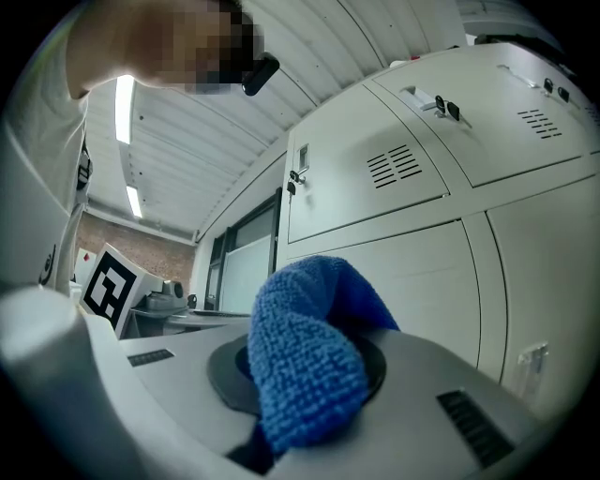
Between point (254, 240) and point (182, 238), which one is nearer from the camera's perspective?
point (254, 240)

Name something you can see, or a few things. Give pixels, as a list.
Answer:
- cloth [309, 328]

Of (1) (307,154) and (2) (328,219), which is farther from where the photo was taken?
(1) (307,154)

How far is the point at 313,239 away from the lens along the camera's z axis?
234mm

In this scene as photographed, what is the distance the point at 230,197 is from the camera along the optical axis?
213.4 centimetres

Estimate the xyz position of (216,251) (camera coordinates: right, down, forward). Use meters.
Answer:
(-2.159, 0.297, 3.277)

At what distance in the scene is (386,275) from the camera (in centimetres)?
14.5

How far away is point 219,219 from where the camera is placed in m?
2.610

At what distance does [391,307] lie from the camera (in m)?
0.131

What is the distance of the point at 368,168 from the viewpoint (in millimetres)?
196

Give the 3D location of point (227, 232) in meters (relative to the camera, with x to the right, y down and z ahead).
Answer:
(-1.604, -0.174, 2.871)

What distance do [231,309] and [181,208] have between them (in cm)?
240.2

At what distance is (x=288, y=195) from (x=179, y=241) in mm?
4569

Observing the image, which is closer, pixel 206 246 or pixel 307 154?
pixel 307 154

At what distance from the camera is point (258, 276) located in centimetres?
176.7

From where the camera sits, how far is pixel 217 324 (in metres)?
0.101

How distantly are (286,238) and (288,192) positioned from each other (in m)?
0.120

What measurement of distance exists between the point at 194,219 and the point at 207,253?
931 mm
